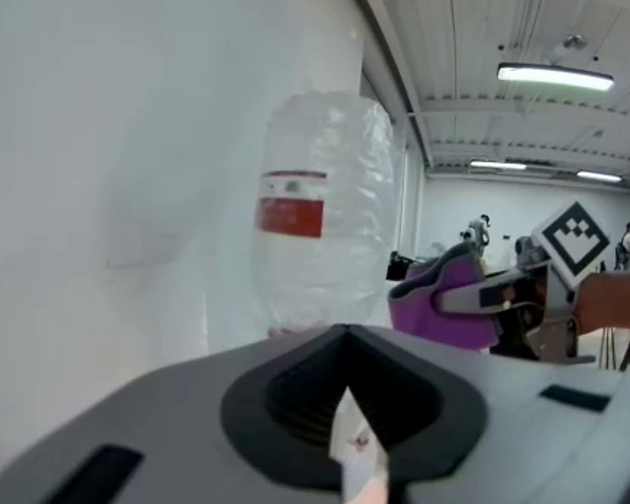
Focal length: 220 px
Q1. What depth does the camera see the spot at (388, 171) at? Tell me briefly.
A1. In this image, the depth of the spot at (388, 171) is roughly 0.33m.

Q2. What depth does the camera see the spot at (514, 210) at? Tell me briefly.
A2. In this image, the depth of the spot at (514, 210) is roughly 3.70m.

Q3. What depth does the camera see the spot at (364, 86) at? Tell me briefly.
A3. In this image, the depth of the spot at (364, 86) is roughly 1.65m.

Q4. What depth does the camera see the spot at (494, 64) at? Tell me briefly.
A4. In this image, the depth of the spot at (494, 64) is roughly 1.21m.

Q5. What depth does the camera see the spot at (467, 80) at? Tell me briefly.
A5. In this image, the depth of the spot at (467, 80) is roughly 1.59m.

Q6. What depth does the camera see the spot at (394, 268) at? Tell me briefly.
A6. In this image, the depth of the spot at (394, 268) is roughly 1.70m.

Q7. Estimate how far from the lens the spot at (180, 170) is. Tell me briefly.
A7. Relative to the camera, the spot at (180, 170) sits at a depth of 0.51m.

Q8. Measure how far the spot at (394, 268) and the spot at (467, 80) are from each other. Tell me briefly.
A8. A straight line from the spot at (394, 268) to the spot at (467, 80) would be 2.27m long.

